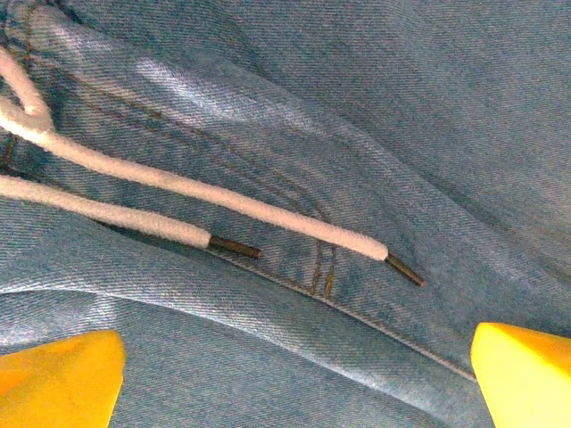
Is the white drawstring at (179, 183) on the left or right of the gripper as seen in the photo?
Left, I think.
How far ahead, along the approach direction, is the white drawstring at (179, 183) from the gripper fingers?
It's 0.056m.
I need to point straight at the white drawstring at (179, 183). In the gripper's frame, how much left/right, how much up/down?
It's 0.044m to the left and 0.025m up.
